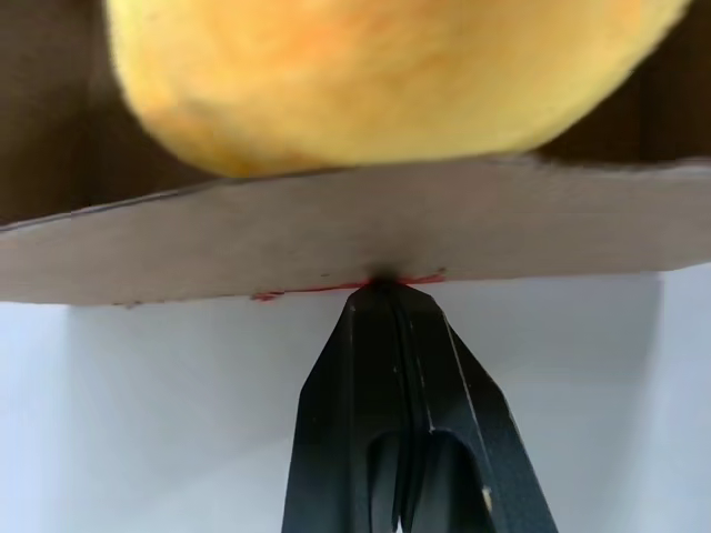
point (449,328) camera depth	7 cm.
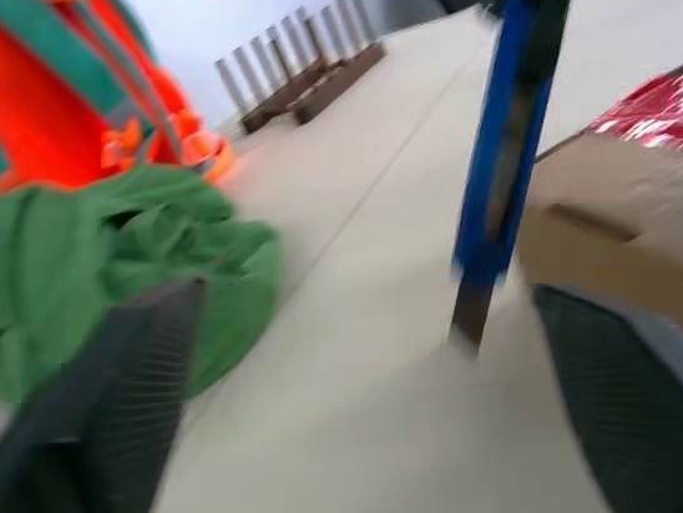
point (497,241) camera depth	14 cm.
